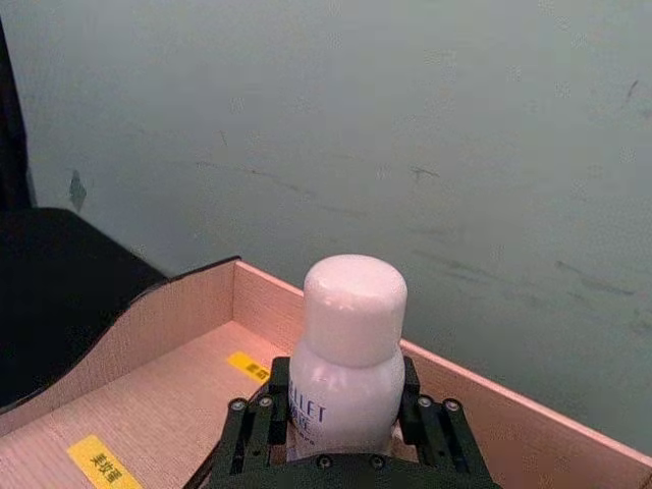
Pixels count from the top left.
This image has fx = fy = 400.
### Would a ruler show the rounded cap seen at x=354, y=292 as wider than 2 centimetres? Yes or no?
yes

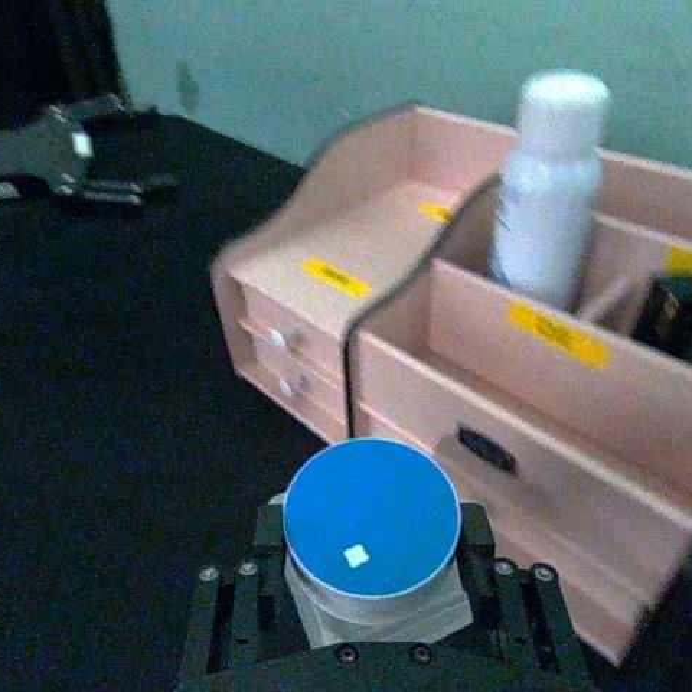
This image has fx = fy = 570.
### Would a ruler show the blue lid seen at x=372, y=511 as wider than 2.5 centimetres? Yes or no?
yes

